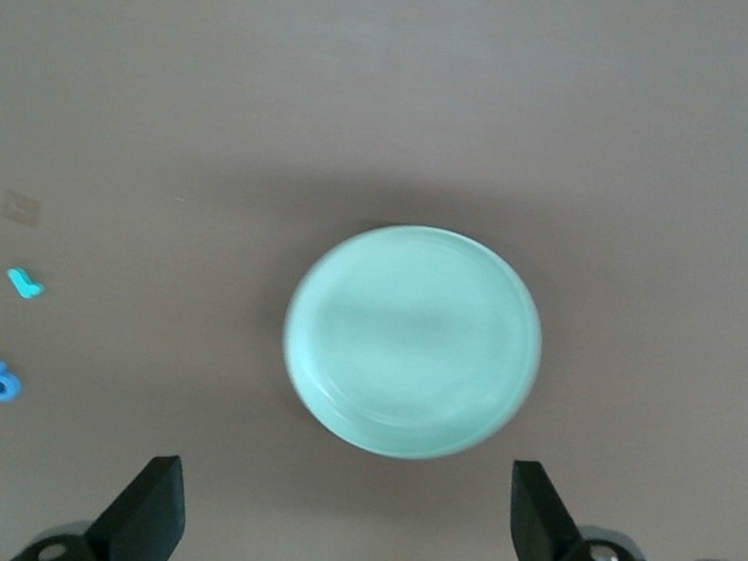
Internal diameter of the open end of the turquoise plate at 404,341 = 18.9 centimeters
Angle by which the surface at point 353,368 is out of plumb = 86 degrees
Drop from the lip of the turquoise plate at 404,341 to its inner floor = 1.9 centimeters
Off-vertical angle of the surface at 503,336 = 70 degrees
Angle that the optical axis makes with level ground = 73 degrees
